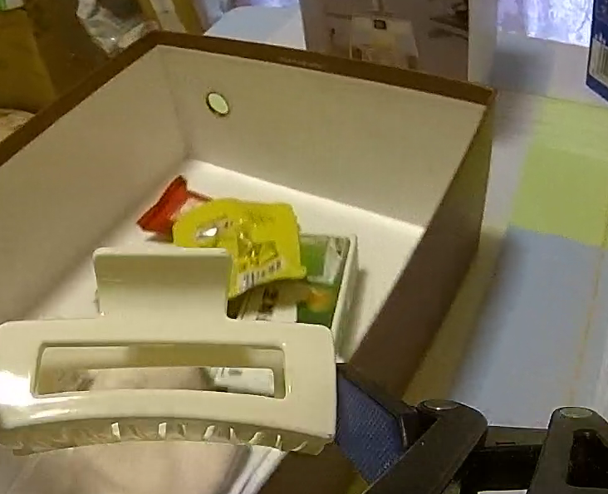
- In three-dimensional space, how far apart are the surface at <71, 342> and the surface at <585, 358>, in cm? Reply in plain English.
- The actual distance between the surface at <71, 342> and the surface at <585, 358> is close to 29.6 cm.
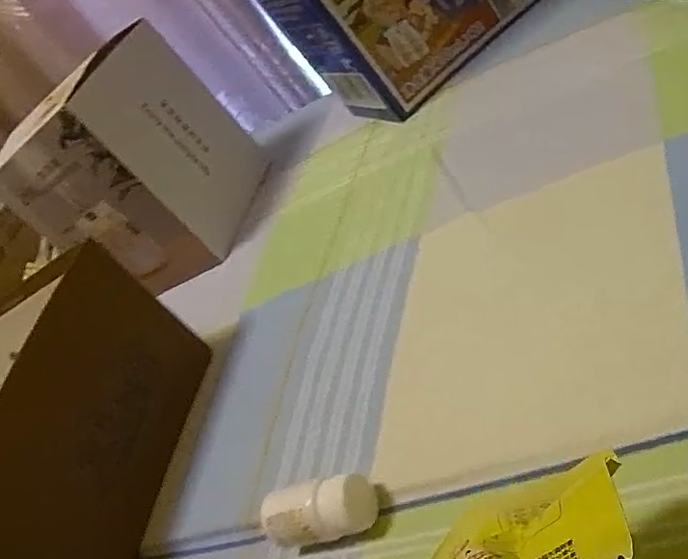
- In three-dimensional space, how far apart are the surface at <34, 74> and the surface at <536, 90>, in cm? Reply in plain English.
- The actual distance between the surface at <34, 74> and the surface at <536, 90> is close to 163.1 cm.
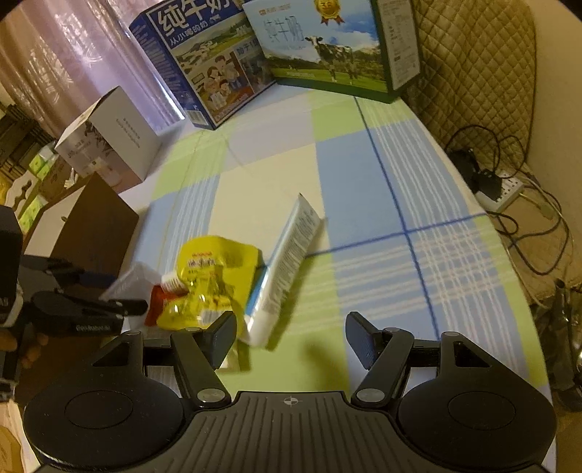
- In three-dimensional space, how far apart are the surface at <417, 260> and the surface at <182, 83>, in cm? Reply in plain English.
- The actual distance between the surface at <417, 260> and the surface at <182, 83> is close to 45.8 cm.
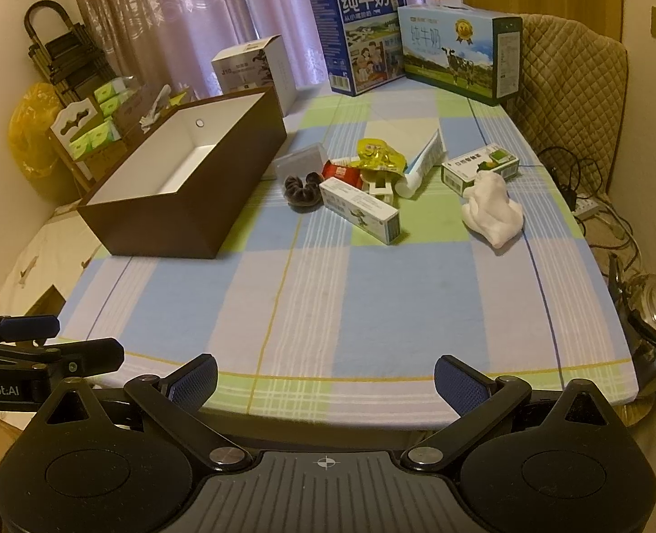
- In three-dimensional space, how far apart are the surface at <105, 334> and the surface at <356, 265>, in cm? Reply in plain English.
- The actual distance between the surface at <105, 334> and the surface at <356, 265> is close to 35.4 cm.
